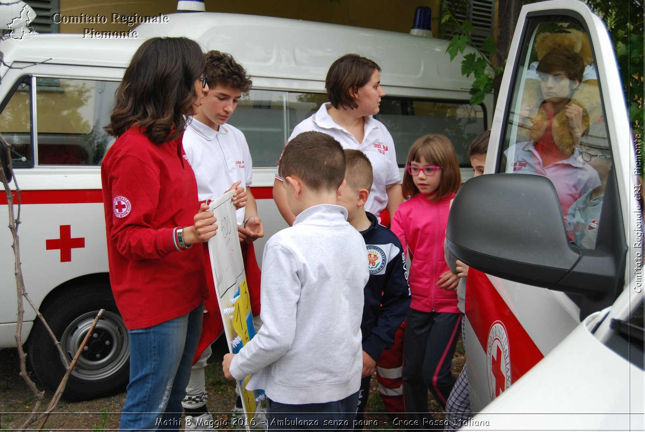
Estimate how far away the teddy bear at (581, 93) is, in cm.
156.9
